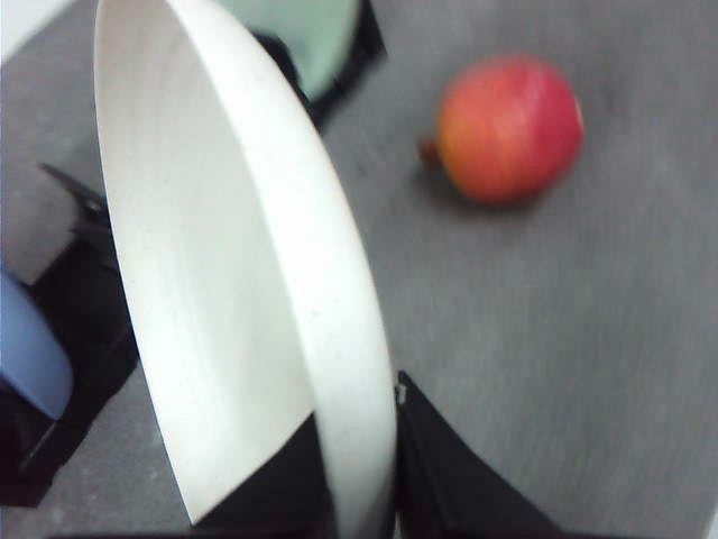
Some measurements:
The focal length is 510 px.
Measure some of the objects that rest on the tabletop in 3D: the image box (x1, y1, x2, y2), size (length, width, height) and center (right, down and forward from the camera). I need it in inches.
1. red pomegranate: [422, 55, 582, 203]; [3.1, 2.3, 2.6]; [3.3, -2.8, 11.4] in

